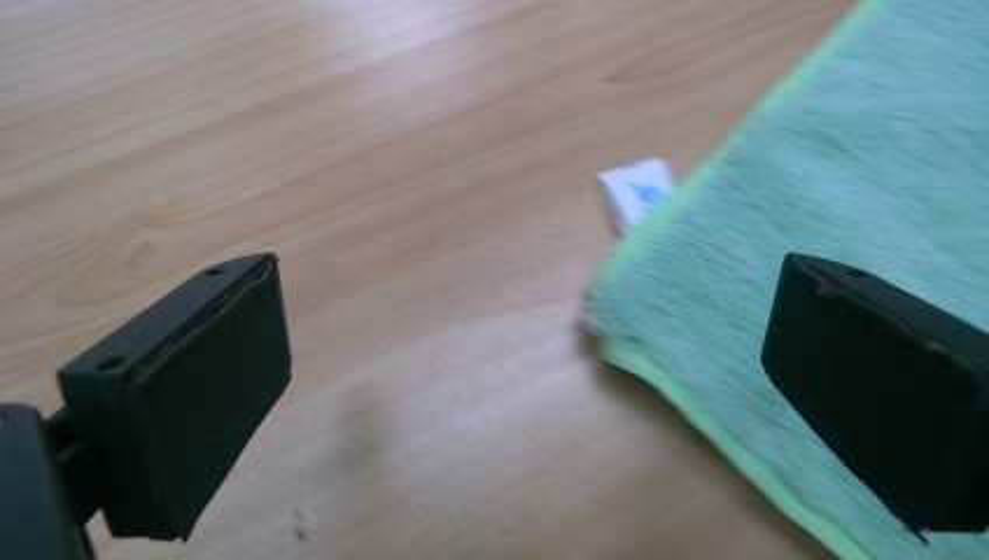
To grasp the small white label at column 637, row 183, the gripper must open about 0.021 m.
